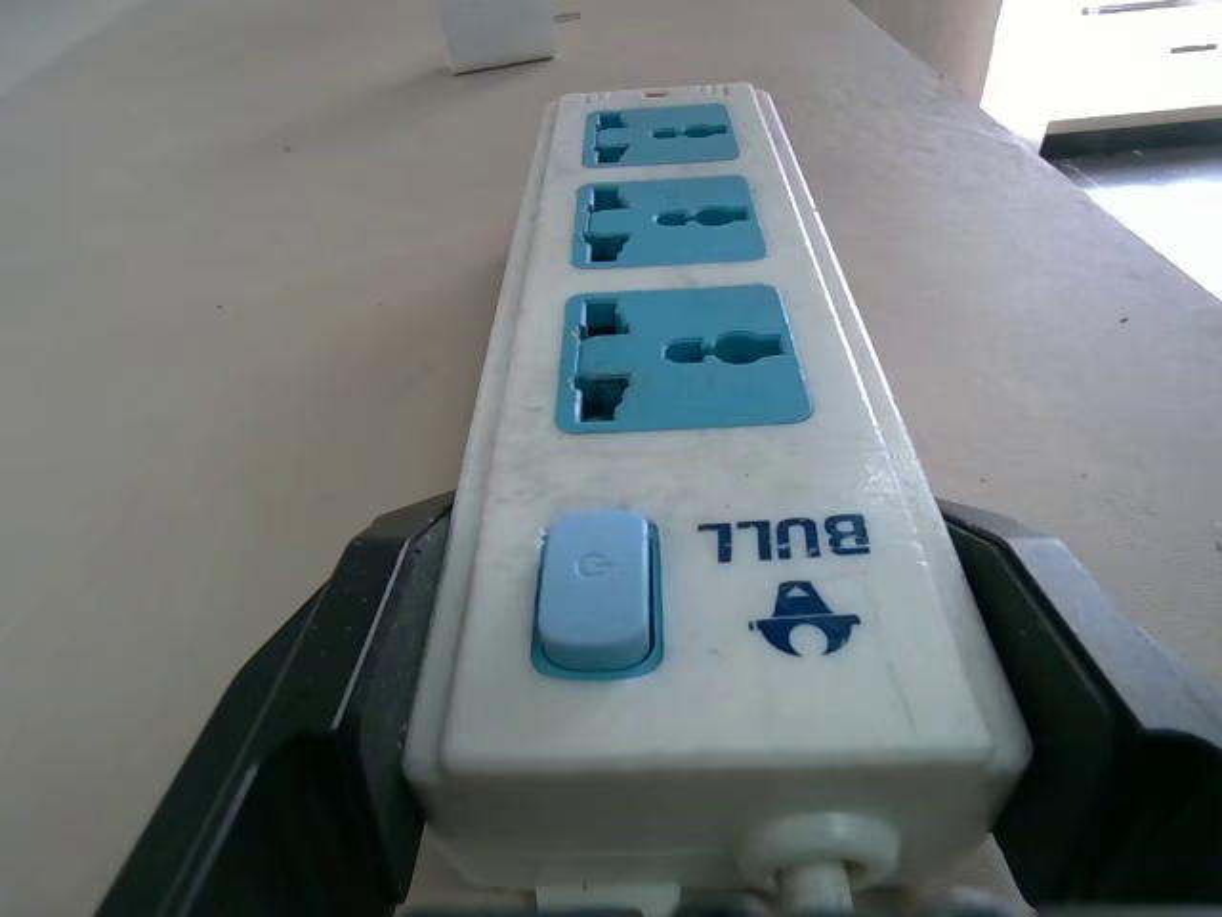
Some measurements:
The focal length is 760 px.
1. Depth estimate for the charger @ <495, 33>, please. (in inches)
Looks like 11.9 in.
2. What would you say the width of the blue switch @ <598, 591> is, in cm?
roughly 1.3 cm
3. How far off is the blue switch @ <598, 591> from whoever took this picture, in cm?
It's roughly 7.4 cm from the lens.
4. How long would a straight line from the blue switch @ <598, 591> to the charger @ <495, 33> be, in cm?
That's roughly 29.8 cm.
